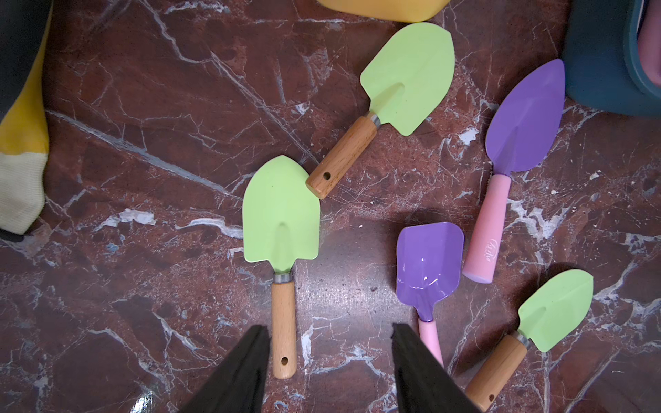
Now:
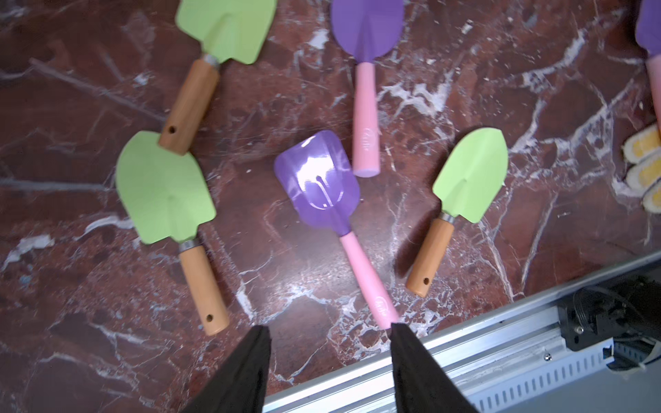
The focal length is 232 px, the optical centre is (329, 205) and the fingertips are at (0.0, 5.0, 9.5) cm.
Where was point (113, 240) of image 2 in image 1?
[211, 242]
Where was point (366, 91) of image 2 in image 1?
[500, 203]
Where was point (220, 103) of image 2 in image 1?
[362, 157]
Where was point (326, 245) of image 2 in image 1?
[402, 321]
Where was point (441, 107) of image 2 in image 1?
[548, 235]
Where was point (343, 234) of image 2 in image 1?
[427, 321]
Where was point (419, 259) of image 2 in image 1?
[485, 370]
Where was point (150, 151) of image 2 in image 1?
[286, 177]
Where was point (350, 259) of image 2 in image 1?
[425, 347]
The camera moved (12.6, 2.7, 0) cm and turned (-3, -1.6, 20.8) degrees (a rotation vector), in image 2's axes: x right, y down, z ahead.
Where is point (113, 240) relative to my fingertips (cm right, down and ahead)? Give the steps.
In image 1: (211, 242)
Lens distortion: small
Without the rotation = (211, 242) rotated by (3, 1.6, -20.8) degrees = (238, 267)
Disparity in x = 238 - 113 = 125 px
Pixels from centre = 238 - 329 = -91 px
Depth = (focal length * move right - pixels from centre * move ahead) / disparity = (232 * 12.6 - (-91) * 0) / 125 = (2923.2 - 0) / 125 = 2923.2 / 125 = 23.4 cm
Right of the camera ~ -21.8 cm
Down from the camera ~ 3.3 cm
From the fingertips = (right, down, depth) - fingertips = (-21.8, 3.3, 23.4) - (0.0, 5.0, 9.5) = (-21.8, -1.7, 13.9) cm
Would closing now pinch that exact spot? no
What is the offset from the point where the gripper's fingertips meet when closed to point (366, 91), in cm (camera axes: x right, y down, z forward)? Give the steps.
In image 1: (500, 203)
Lens distortion: small
Without the rotation = (500, 203) rotated by (3, 1.6, -20.8) degrees = (497, 127)
Disparity in x = 497 - 366 = 131 px
Pixels from centre = 497 - 329 = 168 px
Depth = (focal length * move right - pixels from centre * move ahead) / disparity = (232 * 12.6 - 168 * 0) / 131 = (2923.2 - 0) / 131 = 2923.2 / 131 = 22.3 cm
Right of the camera ~ 3.6 cm
Down from the camera ~ -10.3 cm
From the fingertips = (right, down, depth) - fingertips = (3.6, -10.3, 22.3) - (0.0, 5.0, 9.5) = (3.6, -15.3, 12.8) cm
Would closing now pinch that exact spot? no
